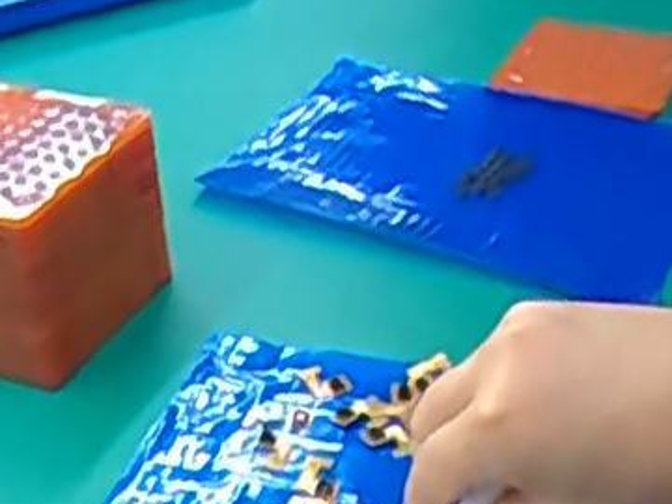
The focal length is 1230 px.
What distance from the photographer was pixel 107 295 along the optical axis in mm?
487

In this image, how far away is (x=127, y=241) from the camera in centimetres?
49.6

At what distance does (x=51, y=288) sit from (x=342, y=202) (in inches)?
6.07

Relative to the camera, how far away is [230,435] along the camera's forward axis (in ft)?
1.46

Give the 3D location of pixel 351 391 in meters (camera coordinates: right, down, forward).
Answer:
(0.006, 0.052, 0.460)

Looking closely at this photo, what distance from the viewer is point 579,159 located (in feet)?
2.07

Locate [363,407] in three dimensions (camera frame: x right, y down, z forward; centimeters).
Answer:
(1.0, 5.7, 45.1)

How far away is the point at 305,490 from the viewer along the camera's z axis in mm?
421

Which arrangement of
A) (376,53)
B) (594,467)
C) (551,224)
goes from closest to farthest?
1. (594,467)
2. (551,224)
3. (376,53)

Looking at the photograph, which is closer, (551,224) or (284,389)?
(284,389)

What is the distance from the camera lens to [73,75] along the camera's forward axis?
72.9cm

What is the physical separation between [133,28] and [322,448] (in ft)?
1.23

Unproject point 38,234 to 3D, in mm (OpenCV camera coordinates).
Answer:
(-107, -6, 442)

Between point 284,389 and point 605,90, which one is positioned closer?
point 284,389

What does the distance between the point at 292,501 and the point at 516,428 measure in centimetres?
11.4

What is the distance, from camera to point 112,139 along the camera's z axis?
1.563ft

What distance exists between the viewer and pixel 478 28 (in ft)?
2.99

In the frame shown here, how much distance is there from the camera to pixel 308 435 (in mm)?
443

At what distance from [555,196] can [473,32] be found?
0.29 m

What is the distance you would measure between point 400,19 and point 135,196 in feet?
1.63

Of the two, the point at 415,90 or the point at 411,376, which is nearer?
the point at 411,376

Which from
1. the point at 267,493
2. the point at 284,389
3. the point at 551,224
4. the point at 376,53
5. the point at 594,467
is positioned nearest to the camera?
the point at 594,467

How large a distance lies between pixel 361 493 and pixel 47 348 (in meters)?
0.14
